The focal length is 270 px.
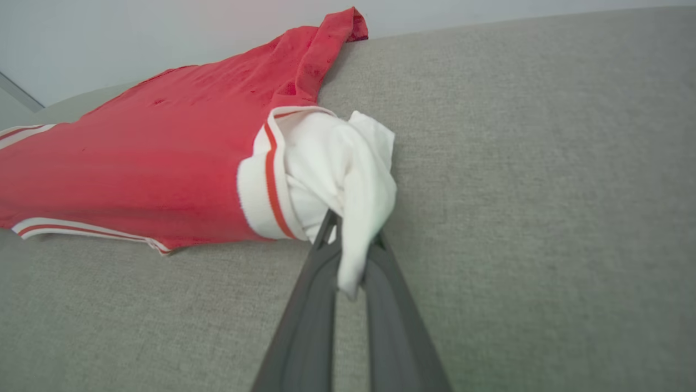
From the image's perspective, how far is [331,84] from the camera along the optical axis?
23.6cm

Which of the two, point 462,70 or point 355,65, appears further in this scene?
point 355,65

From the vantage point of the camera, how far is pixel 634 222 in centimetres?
12.3

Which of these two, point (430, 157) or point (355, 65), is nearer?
point (430, 157)

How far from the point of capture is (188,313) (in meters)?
0.141

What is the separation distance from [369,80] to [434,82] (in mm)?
53

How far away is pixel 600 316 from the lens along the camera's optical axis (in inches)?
4.22

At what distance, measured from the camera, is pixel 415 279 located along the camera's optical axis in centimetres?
12.8

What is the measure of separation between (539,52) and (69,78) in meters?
0.948

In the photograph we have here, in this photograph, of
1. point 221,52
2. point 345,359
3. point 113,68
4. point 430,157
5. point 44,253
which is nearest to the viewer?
point 345,359

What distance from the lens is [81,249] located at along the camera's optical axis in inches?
7.25

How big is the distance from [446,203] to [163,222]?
6.12 inches

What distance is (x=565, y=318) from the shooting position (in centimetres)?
10.9

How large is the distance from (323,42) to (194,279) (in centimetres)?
22.8

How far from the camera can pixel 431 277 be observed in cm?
12.7

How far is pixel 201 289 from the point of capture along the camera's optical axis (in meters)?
0.146

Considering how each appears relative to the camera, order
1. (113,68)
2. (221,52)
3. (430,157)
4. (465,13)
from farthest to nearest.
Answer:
(113,68)
(221,52)
(465,13)
(430,157)

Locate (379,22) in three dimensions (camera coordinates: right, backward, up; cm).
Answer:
(5.0, -42.4, 27.6)

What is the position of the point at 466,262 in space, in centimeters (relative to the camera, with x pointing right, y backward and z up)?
(5.6, -12.8, -3.1)

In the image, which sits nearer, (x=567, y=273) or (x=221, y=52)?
(x=567, y=273)

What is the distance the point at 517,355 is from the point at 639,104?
17.7 cm

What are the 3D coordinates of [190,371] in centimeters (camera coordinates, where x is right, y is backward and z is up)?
(-7.4, -12.5, -8.3)

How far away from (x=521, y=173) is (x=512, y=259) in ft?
0.170
